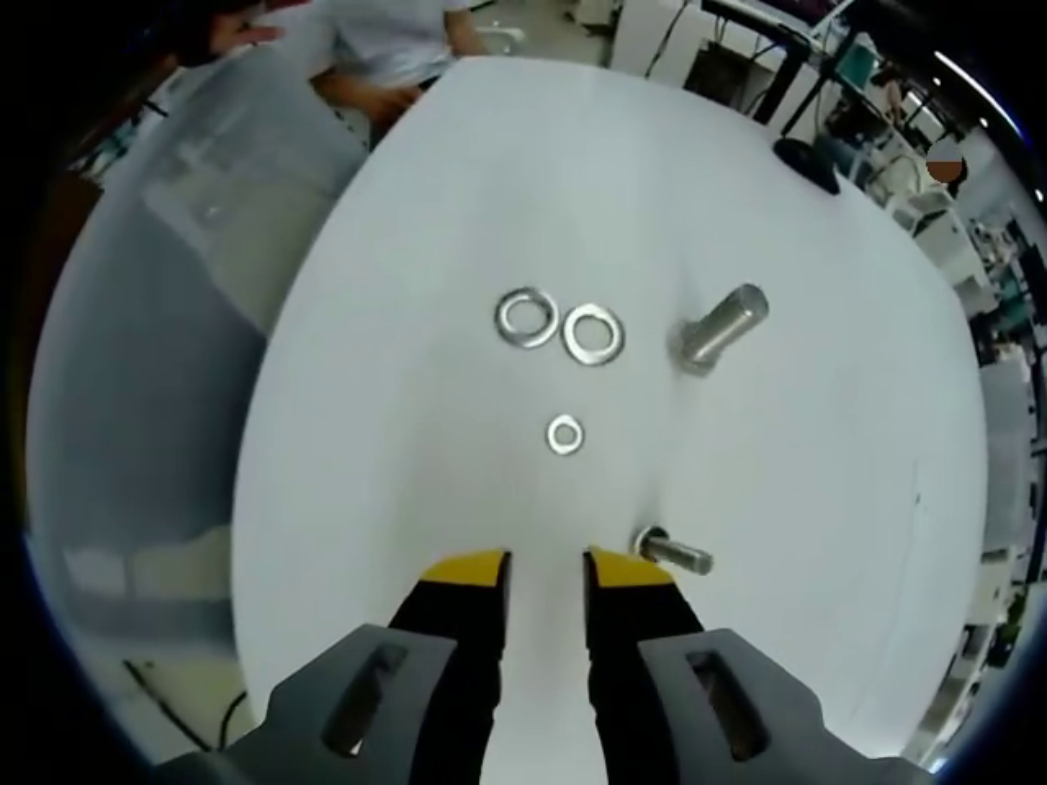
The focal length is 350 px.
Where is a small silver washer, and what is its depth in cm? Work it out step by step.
Location: (586, 311)
Opposite edges: (563, 334), (624, 334)
Size in pixels = 624 - 563 = 61 px
True size ≈ 3.4 cm
Depth = focal length * true size / size in pixels = 350 * 3.4 / 61 = 19.5 cm
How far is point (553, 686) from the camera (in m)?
0.14
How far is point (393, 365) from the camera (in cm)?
17.6
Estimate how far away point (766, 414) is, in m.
0.18
